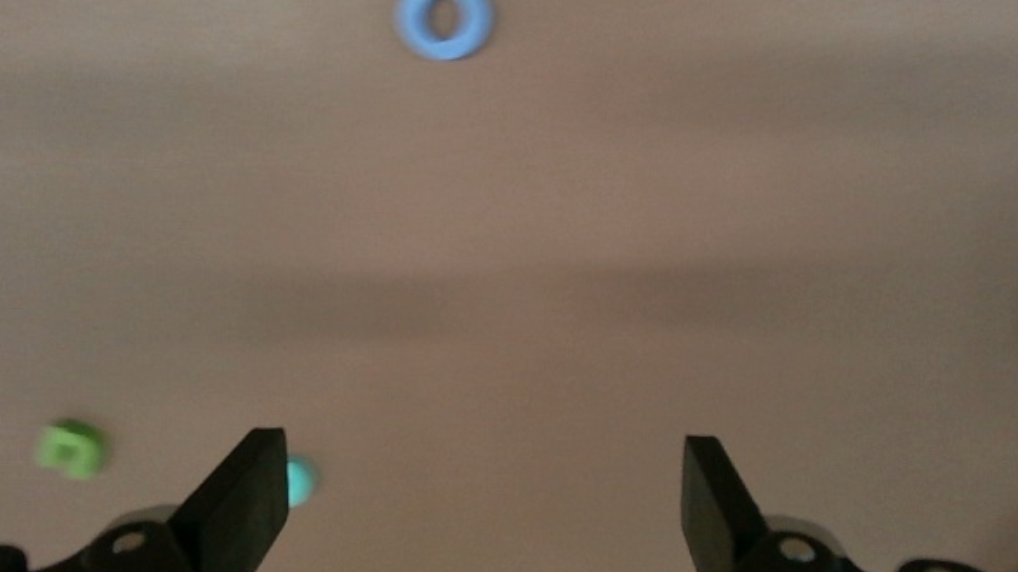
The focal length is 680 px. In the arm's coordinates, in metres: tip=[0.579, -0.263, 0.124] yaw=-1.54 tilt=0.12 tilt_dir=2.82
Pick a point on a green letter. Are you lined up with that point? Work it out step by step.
Green letter: pixel (72, 449)
Where the gripper would land: (517, 296)
Error right in the image ≈ -0.213 m
Error up in the image ≈ -0.076 m
Image right, in the arm's axes = (cos(yaw), sin(yaw)) = (cos(-1.54), sin(-1.54)) = (0.031, -1.000)
Image up, in the arm's axes = (-sin(yaw), cos(yaw)) = (1.000, 0.031)
Move = error right × image right + error up × image up = -0.213 × (0.031, -1.000) + (-0.076) × (1.000, 0.031) = (-0.083, 0.211) m
Goal = tip + move = (0.579, -0.263) + (-0.083, 0.211) = (0.496, -0.052) m
Distance to move = √((-0.083)² + 0.211²) = 0.227 m
Lined up (within 0.02 m)? 0.227 ≥ 0.02, so no
